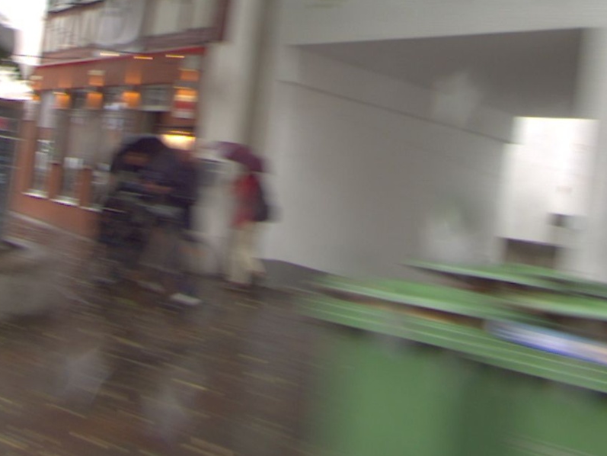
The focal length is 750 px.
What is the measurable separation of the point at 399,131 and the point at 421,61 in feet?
6.43

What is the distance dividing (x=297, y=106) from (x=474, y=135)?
391cm

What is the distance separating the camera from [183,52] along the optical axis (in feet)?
33.7

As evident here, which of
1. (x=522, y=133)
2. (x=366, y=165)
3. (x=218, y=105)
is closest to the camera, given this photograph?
(x=218, y=105)

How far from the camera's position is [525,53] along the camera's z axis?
8.32 m

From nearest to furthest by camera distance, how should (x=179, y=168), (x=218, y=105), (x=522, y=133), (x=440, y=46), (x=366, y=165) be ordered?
1. (x=179, y=168)
2. (x=440, y=46)
3. (x=218, y=105)
4. (x=366, y=165)
5. (x=522, y=133)

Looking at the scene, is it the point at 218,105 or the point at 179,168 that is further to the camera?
the point at 218,105

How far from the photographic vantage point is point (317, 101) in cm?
1010

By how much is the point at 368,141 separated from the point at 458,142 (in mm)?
2089

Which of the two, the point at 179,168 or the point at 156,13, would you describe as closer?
the point at 179,168

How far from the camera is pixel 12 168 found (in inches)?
257

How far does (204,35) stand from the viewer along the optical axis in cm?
1006

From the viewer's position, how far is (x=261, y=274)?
8966mm

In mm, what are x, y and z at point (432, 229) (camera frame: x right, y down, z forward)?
(2012, 4, 12027)

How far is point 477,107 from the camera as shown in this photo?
40.7 ft

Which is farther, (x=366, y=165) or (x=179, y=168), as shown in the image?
(x=366, y=165)

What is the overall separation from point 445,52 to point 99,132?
622 cm

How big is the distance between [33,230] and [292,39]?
700 centimetres

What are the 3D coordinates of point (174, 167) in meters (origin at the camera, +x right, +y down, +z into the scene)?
(-1.35, -0.61, 7.79)

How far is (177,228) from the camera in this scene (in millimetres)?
7768

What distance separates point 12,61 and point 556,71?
6.17 m

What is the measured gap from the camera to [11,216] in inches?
253

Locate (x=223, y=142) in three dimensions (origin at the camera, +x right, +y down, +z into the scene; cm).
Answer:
(-109, -111, 1014)
